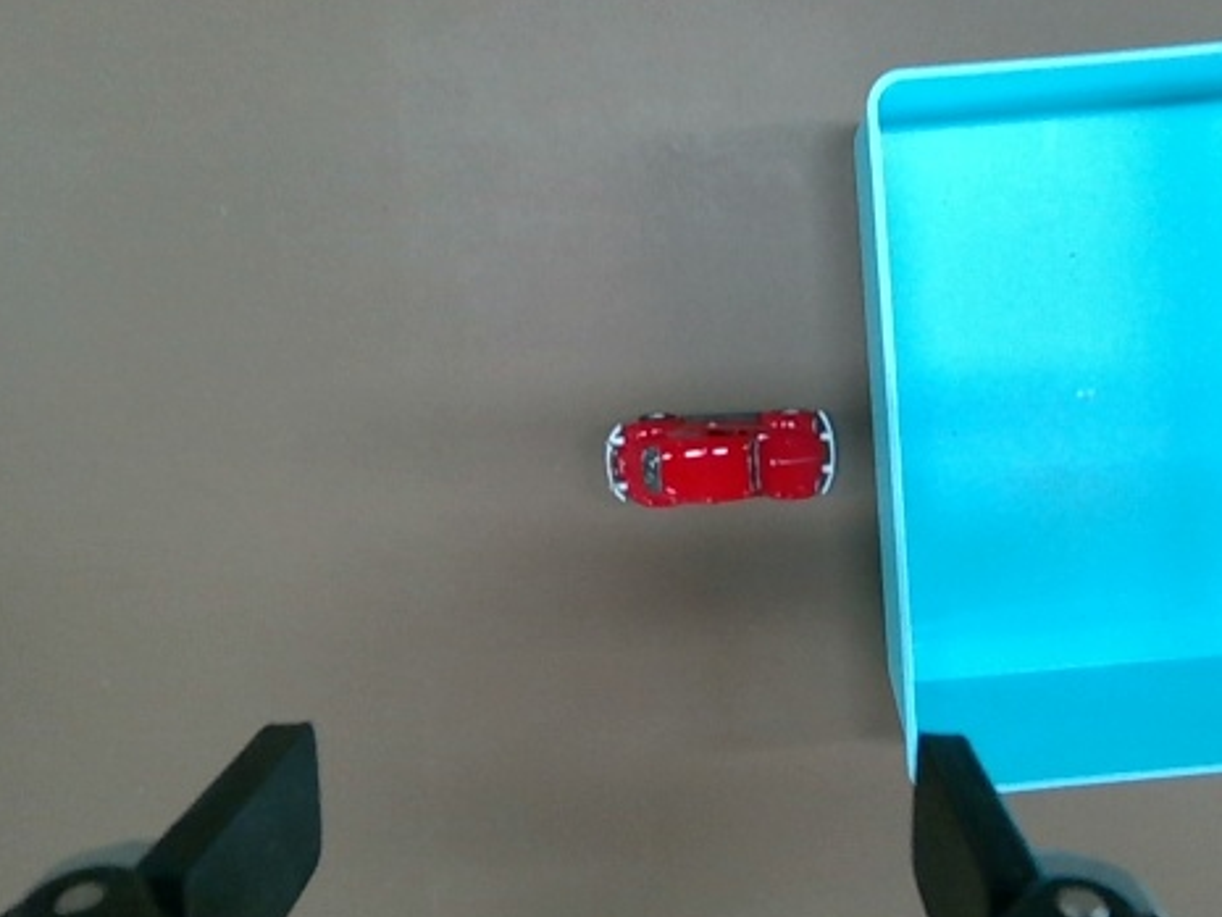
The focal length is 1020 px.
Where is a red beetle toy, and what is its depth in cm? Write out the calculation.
Location: (718, 458)
Endpoints: (608, 464), (834, 454)
Span in pixels = √((834 − 608)² + (464 − 454)²) = 226 px
Real span ≈ 11.0 cm
Depth = focal length × real span ÷ span in pixels = 1020 × 11.0 ÷ 226 = 49.6 cm
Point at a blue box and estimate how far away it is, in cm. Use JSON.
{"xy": [884, 437], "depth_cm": 47.7}
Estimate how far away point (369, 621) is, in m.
0.549
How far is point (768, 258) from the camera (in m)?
0.522
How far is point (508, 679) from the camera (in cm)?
55.3
